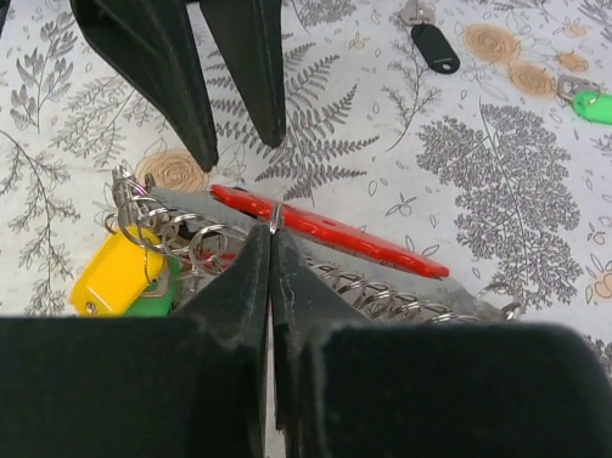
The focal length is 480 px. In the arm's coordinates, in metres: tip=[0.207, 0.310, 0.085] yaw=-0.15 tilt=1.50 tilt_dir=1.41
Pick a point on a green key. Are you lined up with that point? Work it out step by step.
Green key: at (598, 107)
Going straight down, the gripper lands at: (267, 325)
Gap right in the picture ≈ 0.202 m
Gap up in the picture ≈ 0.134 m
Picture right, in the arm's axes = (cos(yaw), sin(yaw)) = (cos(-0.15), sin(-0.15)) = (0.989, -0.149)
Picture up, in the arm's axes = (-sin(yaw), cos(yaw)) = (0.149, 0.989)
Move = gap right · picture right + gap up · picture up = 0.202 · (0.989, -0.149) + 0.134 · (0.149, 0.989) = (0.220, 0.102) m
Target = tip + move = (0.207, 0.310) + (0.220, 0.102) = (0.427, 0.412) m
Length of the move = √(0.220² + 0.102²) = 0.242 m
Lined up (within 0.02 m)? 0.242 ≥ 0.02, so no
